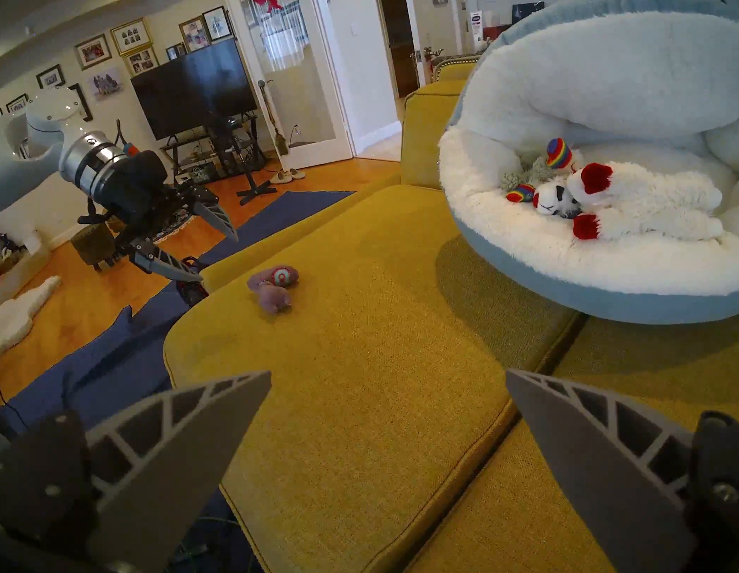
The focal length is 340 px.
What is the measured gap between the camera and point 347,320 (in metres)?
0.498

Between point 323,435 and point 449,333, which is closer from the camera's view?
point 323,435

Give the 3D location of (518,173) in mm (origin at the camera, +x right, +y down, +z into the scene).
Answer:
(206, -158, 452)

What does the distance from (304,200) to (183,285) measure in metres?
1.368

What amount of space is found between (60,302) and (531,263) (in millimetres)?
3521

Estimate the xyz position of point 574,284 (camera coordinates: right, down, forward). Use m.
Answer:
(0.206, -0.002, 0.324)

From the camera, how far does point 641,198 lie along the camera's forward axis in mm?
291

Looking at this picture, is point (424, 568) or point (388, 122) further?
point (388, 122)

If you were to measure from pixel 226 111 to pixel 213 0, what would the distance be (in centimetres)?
141.2

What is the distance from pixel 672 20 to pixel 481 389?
17.72 inches

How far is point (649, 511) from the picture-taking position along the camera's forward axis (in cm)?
5.0

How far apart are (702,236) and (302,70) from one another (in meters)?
3.691

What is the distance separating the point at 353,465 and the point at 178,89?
4.751 meters

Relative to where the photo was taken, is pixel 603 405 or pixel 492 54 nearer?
pixel 603 405

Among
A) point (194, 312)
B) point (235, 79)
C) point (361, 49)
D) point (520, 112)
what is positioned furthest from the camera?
point (235, 79)

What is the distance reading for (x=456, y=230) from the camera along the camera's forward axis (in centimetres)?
59.9

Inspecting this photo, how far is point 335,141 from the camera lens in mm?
3483

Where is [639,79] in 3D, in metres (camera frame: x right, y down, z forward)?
(0.290, -0.225, 0.300)

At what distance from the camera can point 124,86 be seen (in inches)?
148.08

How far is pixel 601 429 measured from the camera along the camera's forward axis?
0.214ft

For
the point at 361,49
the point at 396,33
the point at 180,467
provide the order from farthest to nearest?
the point at 396,33
the point at 361,49
the point at 180,467

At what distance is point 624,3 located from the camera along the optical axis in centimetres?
26.5

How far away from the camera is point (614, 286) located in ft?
0.980
